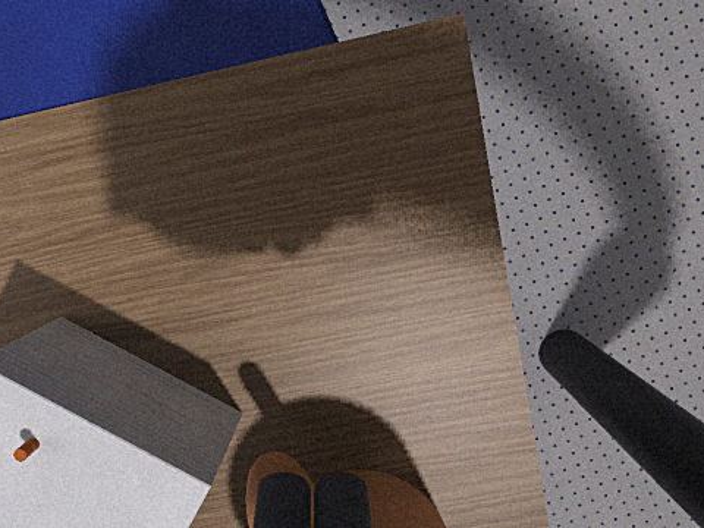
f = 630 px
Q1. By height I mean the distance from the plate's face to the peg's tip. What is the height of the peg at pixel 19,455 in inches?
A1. around 0.3 in

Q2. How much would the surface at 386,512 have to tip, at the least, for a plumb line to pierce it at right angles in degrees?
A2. around 90°

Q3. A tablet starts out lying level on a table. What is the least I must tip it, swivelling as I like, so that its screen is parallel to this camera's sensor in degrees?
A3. around 9°

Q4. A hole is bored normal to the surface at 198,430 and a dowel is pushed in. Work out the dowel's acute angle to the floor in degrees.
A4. around 0°

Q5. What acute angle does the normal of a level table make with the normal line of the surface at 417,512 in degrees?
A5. around 90°

